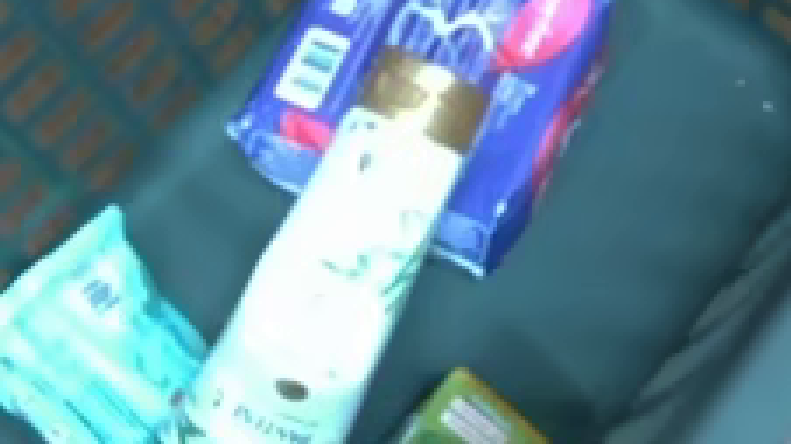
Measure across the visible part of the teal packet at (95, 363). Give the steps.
Physical size ≈ 8.5 cm
Edge pixels: (21, 275), (155, 436)
Apparent size = √((155 - 21)² + (436 - 275)²) = 209 px
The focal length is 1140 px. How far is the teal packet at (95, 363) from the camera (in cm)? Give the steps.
Depth = focal length × physical size / apparent size = 1140 × 8.5 / 209 = 46.4 cm
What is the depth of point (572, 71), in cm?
45.2
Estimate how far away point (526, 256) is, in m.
0.482
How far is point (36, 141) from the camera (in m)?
0.424
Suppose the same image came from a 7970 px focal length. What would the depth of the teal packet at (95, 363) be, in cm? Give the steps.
Depth = focal length × physical size / apparent size = 7970 × 8.5 / 209 = 324.1 cm
